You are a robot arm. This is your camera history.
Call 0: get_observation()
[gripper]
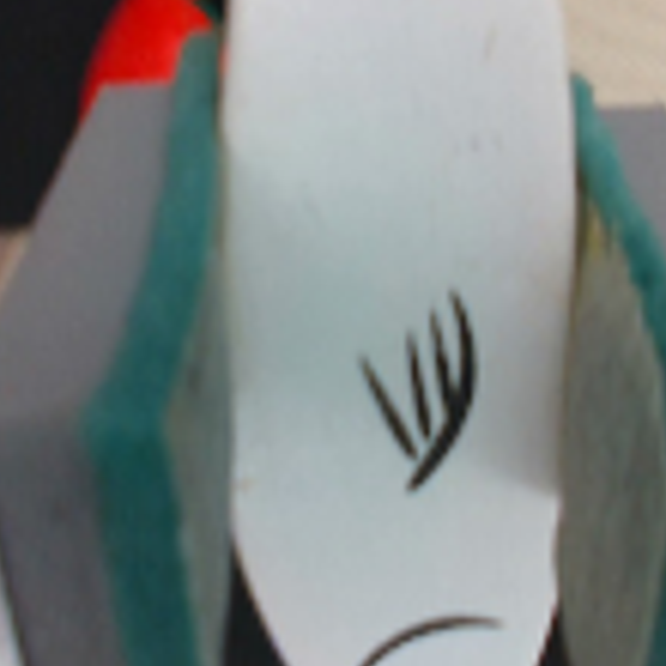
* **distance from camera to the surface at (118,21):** 24.9 centimeters
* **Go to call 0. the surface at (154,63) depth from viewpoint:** 24.3 centimeters
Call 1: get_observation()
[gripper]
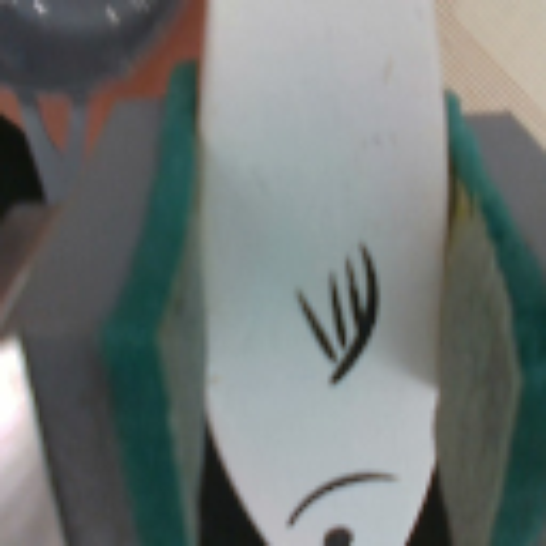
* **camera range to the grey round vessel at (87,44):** 20.6 centimeters
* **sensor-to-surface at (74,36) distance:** 20.6 centimeters
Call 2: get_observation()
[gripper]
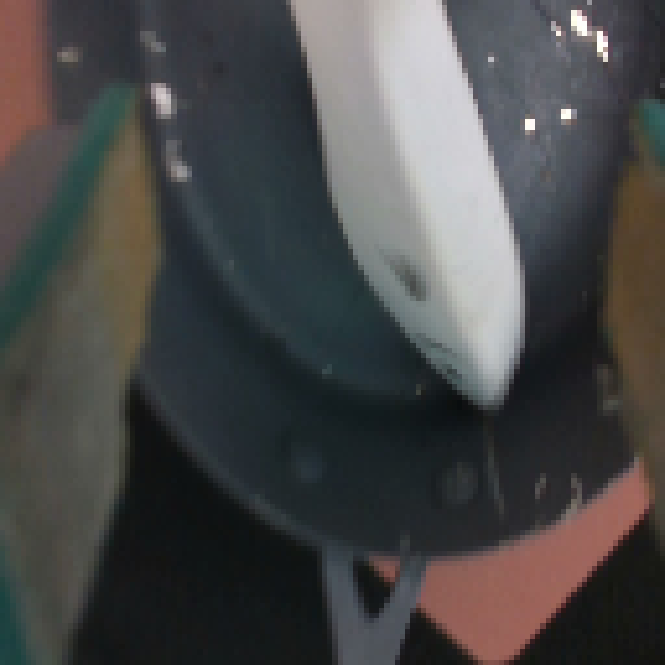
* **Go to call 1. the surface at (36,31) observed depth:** 20.3 centimeters
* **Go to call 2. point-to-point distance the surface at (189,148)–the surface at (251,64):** 2.2 centimeters
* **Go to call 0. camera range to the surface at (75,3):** 25.9 centimeters
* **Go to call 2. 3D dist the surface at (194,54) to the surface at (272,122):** 2.2 centimeters
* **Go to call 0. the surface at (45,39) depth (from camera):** 26.1 centimeters
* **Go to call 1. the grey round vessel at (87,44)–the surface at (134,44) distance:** 2.0 centimeters
